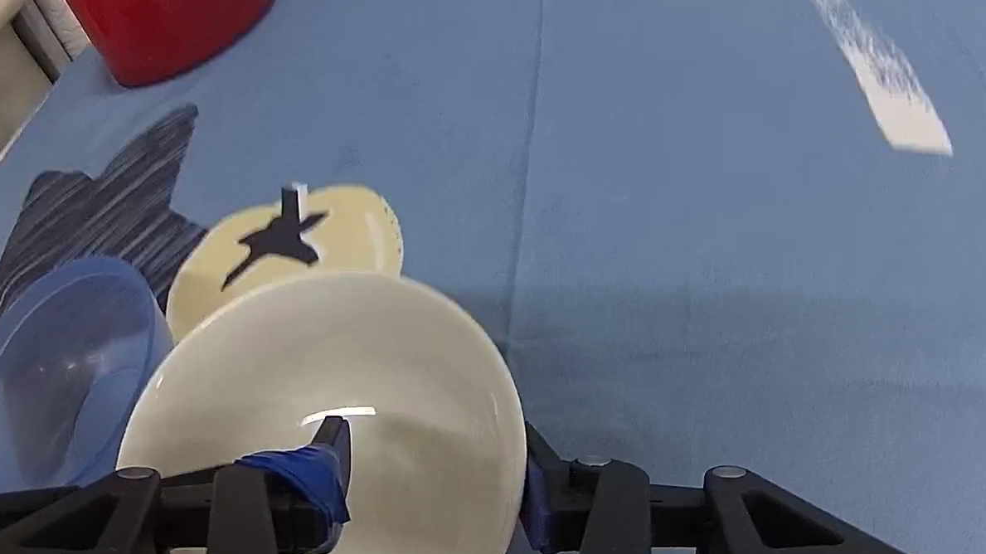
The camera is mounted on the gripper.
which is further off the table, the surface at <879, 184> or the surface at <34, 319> surface at <34, 319>
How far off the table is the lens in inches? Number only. 7.1
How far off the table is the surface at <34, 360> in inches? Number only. 0.8
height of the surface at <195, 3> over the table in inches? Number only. 1.4
